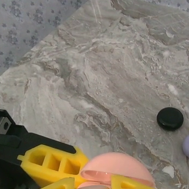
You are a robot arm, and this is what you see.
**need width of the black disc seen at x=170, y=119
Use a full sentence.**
Edge to edge, the black disc seen at x=170, y=119 spans 5.0 cm.

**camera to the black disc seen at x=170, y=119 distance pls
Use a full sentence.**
The z-distance from the camera to the black disc seen at x=170, y=119 is 40.3 cm.

